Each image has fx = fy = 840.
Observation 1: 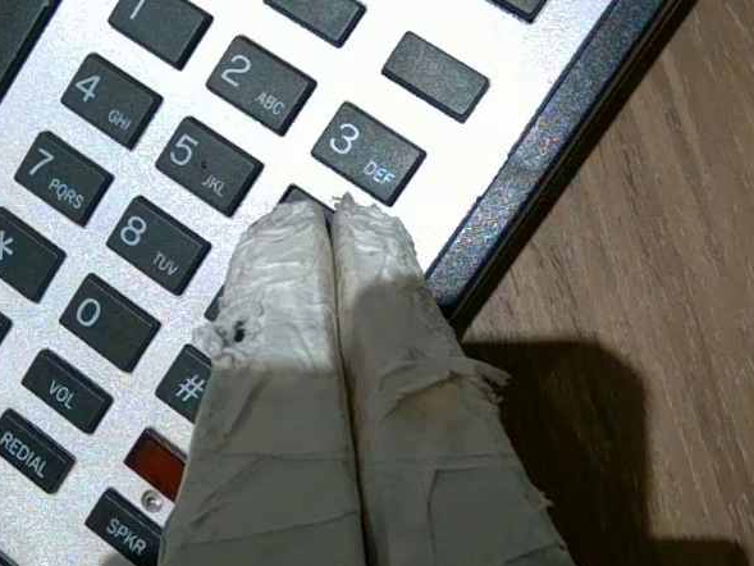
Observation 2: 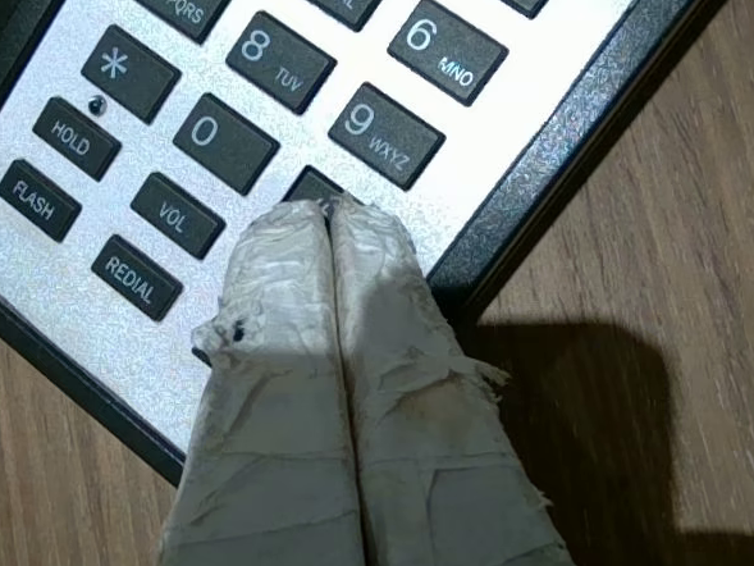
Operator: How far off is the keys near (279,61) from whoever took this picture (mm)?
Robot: 122
